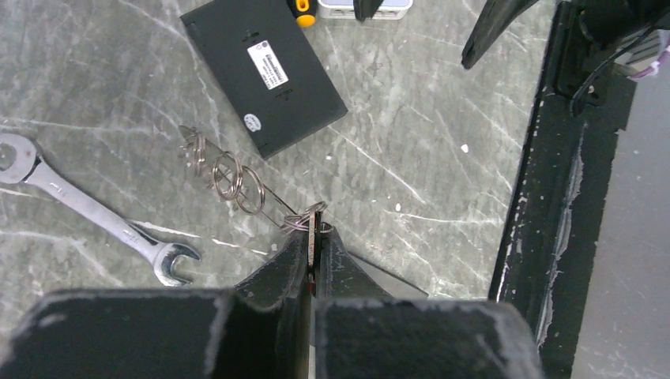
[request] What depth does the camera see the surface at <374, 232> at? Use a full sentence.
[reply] The depth of the surface at <374, 232> is 38 centimeters.
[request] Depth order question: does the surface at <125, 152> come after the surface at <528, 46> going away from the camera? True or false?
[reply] False.
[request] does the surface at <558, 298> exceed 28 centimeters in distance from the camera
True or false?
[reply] True.
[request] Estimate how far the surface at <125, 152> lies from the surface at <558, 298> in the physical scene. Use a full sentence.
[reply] The surface at <125, 152> lies at a distance from the surface at <558, 298> of about 51 centimeters.
